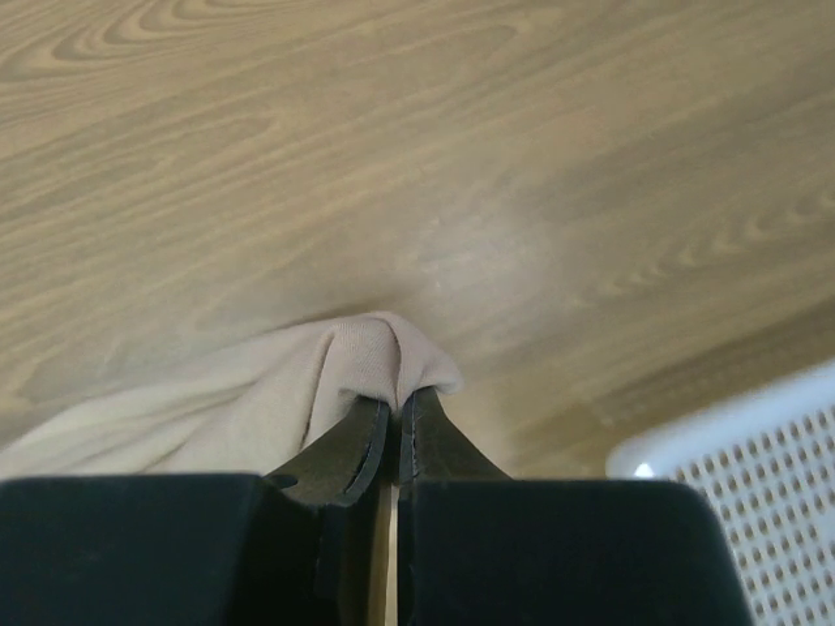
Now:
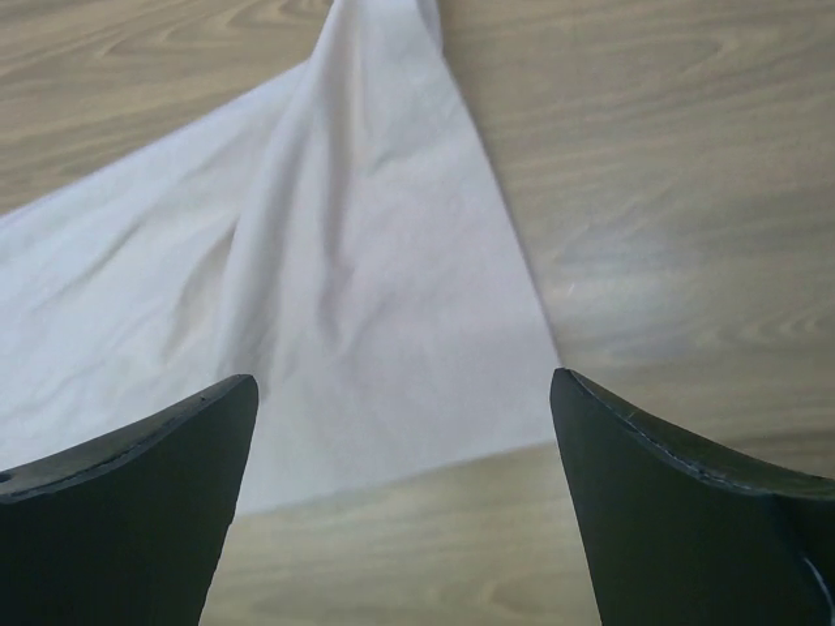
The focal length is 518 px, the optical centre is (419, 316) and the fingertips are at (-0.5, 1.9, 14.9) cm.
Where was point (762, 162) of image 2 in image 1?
[578, 130]
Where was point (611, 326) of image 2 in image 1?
[485, 313]
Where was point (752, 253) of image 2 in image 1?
[590, 215]
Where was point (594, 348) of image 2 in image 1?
[476, 338]
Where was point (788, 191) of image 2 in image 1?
[607, 151]
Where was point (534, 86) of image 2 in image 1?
[352, 94]
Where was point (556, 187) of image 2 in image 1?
[398, 190]
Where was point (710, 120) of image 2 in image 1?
[524, 99]
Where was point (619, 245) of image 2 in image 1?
[472, 234]
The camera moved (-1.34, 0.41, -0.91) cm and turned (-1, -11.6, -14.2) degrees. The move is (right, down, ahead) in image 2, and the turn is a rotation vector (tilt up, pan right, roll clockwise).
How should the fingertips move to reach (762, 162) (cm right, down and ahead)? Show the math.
Same point in image 1: (578, 130)
Lens distortion: small, but there's too little parallax to triangulate reliably
Depth ≈ 28.1 cm
Right of the camera ≈ 18.9 cm
Down from the camera ≈ -8.5 cm
Offset = (right, down, depth) − fingertips = (18.9, -8.5, 28.1) − (-0.5, 1.9, 14.9) = (19.4, -10.4, 13.2) cm
Would closing now pinch that exact spot? no
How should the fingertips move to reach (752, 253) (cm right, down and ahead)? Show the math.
Same point in image 1: (590, 215)
Lens distortion: small, but there's too little parallax to triangulate reliably
Depth ≈ 28.3 cm
Right of the camera ≈ 18.4 cm
Down from the camera ≈ -3.5 cm
Offset = (right, down, depth) − fingertips = (18.4, -3.5, 28.3) − (-0.5, 1.9, 14.9) = (18.9, -5.4, 13.4) cm
Would closing now pinch that exact spot? no
